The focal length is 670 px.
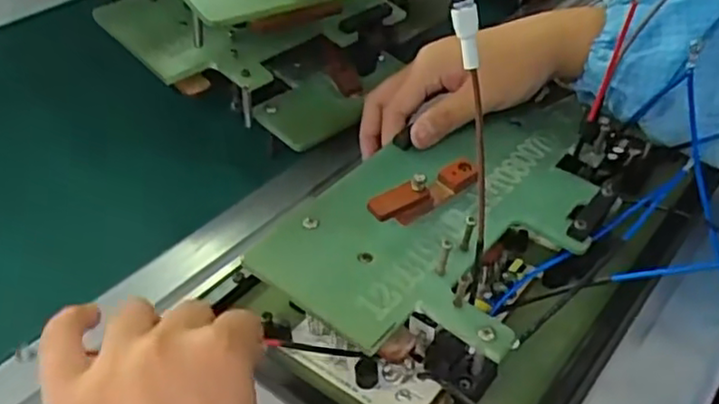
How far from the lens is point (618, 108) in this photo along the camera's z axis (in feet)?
1.33

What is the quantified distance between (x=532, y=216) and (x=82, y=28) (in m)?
0.40

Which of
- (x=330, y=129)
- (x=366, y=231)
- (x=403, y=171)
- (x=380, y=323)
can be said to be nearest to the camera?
(x=380, y=323)

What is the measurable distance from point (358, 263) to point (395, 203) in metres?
0.04

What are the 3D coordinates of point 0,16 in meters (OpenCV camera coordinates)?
(-0.333, -0.172, 0.619)

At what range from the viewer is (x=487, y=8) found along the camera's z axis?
0.72m

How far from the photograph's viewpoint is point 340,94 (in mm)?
483

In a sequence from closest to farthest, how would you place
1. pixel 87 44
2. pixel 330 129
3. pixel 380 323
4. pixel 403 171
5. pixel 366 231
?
pixel 380 323, pixel 366 231, pixel 403 171, pixel 330 129, pixel 87 44

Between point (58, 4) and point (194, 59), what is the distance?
24.3 centimetres

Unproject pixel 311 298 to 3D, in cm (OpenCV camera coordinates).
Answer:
(-2.3, 4.6, 31.8)

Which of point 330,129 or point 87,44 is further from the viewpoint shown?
point 87,44

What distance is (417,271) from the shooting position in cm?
33.5

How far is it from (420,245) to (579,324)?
9.6 cm

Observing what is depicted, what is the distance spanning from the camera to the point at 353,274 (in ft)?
1.09

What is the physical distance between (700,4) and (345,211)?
22.6cm

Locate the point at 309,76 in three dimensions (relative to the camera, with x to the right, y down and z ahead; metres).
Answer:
(-0.037, -0.094, 0.498)

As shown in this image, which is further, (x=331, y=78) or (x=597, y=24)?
(x=331, y=78)

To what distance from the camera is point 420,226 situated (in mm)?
357

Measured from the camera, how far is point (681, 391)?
1.065 ft

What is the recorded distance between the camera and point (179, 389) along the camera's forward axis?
0.23 metres

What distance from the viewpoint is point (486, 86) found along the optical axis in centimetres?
39.4

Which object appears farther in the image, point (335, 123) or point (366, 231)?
point (335, 123)

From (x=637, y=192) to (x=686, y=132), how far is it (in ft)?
0.26
